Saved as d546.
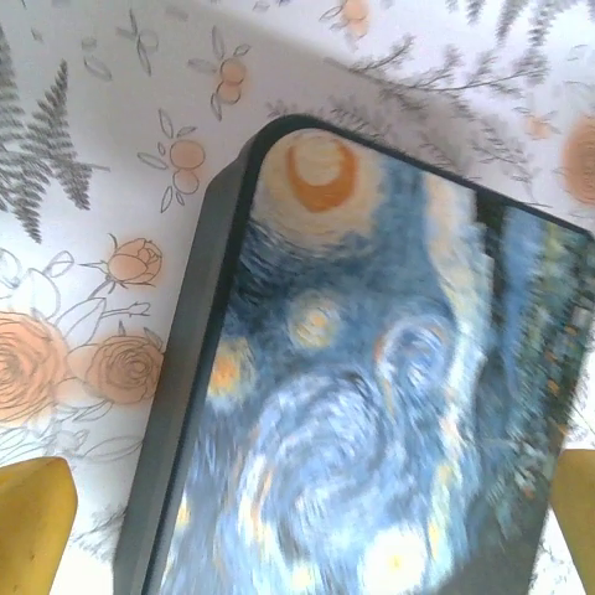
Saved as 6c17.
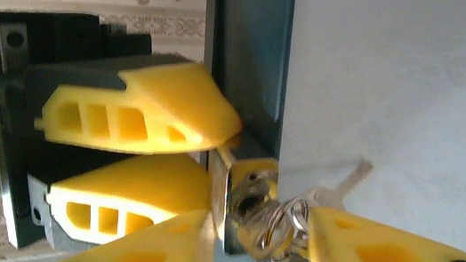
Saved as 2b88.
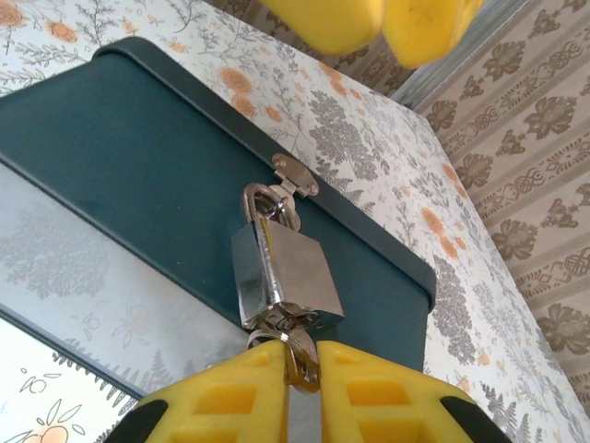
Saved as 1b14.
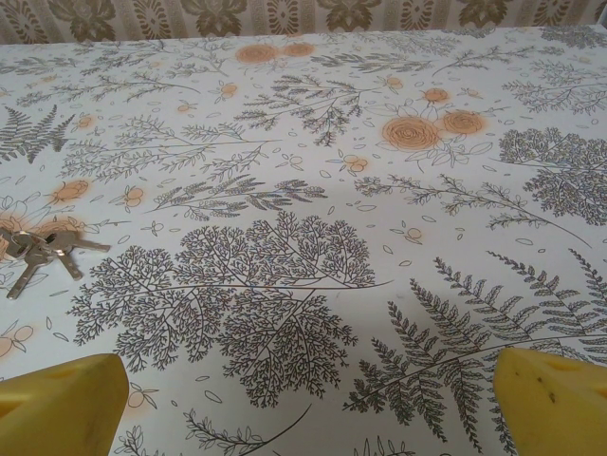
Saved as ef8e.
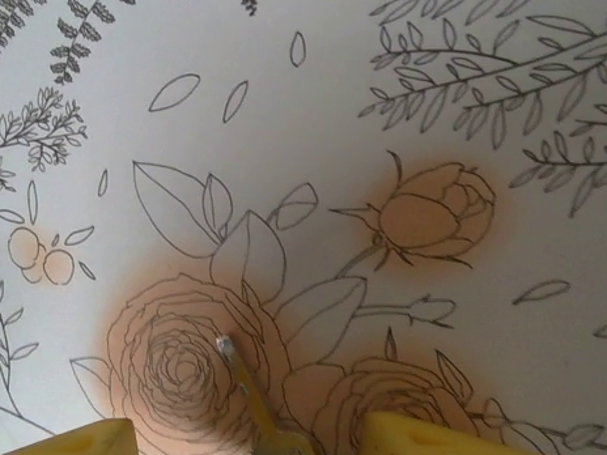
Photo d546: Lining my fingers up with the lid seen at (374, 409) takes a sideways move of 0.7 inches to the right.
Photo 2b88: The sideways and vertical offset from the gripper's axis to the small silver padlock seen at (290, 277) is 0.1 inches to the left and 0.8 inches up.
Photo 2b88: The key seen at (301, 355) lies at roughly 3.4 inches from the camera.
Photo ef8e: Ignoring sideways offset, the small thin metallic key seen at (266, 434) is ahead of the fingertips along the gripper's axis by 0.2 inches.
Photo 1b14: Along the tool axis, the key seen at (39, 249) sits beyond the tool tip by 4.7 inches.
